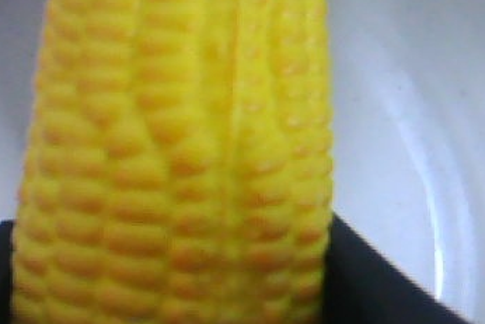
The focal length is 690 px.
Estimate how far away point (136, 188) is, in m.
0.085
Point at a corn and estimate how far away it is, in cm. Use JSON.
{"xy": [171, 220], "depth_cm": 8.4}
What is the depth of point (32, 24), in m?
0.149
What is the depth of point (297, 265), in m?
0.091
